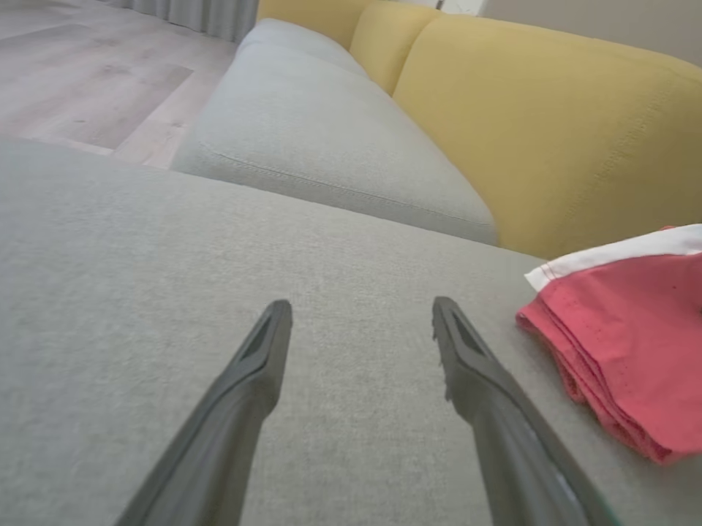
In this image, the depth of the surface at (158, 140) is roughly 1.201 m.
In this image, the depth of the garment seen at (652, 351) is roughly 0.231 m.
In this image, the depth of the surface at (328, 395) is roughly 0.184 m.
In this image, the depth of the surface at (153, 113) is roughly 1.364 m.
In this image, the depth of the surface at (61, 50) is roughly 1.603 m.
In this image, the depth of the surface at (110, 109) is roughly 1.274 m.
